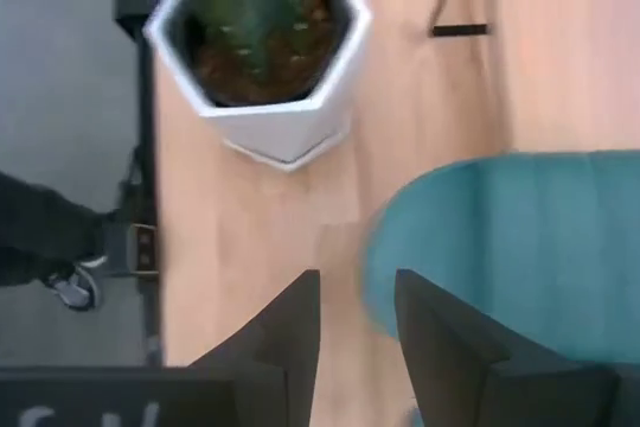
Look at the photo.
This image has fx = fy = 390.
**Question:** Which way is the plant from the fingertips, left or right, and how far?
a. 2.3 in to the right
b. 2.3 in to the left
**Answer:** b

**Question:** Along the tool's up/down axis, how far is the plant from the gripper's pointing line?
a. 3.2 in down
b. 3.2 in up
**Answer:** b

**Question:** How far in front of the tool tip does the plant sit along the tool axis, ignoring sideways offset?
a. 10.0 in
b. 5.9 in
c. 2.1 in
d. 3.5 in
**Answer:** b

